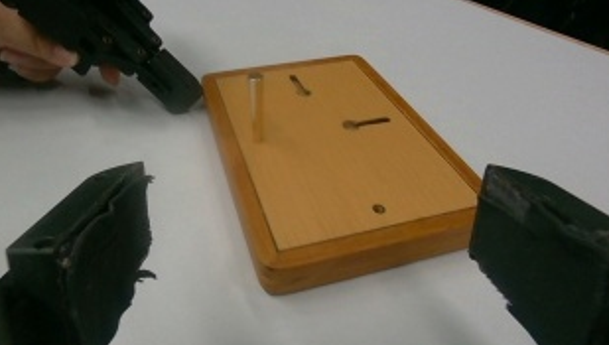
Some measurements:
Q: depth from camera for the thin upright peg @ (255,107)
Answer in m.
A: 0.233 m
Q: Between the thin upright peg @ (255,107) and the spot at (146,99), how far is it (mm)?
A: 114 mm
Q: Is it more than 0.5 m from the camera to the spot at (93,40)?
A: No
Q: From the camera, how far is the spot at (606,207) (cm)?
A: 24.2 cm
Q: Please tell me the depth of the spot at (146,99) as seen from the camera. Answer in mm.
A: 303 mm
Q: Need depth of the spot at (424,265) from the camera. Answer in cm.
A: 20.7 cm
